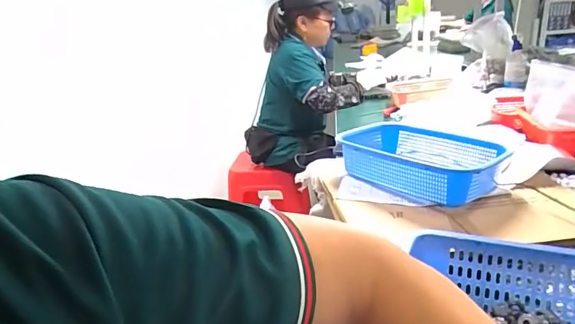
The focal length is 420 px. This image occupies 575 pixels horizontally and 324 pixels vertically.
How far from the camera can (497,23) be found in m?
1.699

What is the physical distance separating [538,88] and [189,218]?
104.9 cm

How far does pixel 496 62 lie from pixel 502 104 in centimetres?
40.8

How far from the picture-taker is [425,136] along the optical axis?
0.860 m

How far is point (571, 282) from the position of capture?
48.1cm

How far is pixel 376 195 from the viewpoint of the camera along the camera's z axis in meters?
0.766

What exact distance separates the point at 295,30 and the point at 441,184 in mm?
1221

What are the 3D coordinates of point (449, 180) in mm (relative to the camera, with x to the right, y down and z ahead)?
(250, 29, 654)

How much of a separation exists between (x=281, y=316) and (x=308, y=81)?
4.652 feet

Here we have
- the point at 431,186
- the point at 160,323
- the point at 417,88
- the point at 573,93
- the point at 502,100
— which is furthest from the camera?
the point at 417,88

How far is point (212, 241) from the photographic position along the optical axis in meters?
0.223

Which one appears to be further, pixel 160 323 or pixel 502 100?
pixel 502 100

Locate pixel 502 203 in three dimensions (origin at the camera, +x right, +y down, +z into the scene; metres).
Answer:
(0.354, 0.069, 0.699)

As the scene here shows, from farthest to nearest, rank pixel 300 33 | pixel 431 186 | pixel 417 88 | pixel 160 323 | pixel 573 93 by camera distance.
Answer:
pixel 300 33 → pixel 417 88 → pixel 573 93 → pixel 431 186 → pixel 160 323

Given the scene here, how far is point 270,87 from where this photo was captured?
174.1 centimetres

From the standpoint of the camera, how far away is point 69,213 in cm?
19.2

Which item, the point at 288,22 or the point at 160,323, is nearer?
the point at 160,323

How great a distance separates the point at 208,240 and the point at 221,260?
1.4 cm

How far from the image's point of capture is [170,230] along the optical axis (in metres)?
0.214

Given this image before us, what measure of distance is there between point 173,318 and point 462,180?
1.785 feet

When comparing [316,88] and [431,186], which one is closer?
[431,186]

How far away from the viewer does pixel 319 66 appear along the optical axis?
5.371ft

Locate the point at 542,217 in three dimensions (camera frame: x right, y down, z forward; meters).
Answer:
(0.396, 0.086, 0.659)
